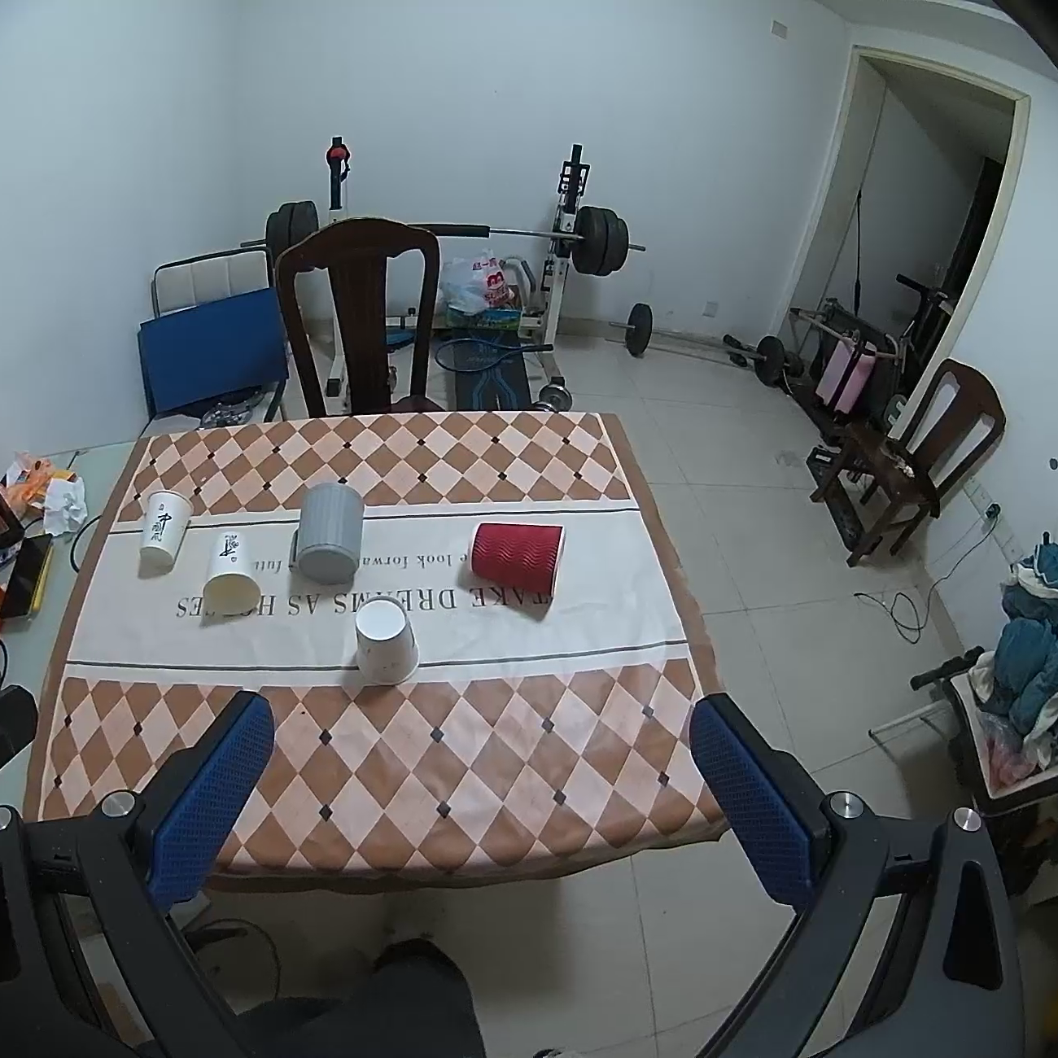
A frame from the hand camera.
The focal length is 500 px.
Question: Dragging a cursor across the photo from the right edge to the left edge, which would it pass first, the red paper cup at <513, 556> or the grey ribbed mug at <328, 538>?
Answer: the red paper cup

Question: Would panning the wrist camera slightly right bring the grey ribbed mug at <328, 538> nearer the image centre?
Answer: no

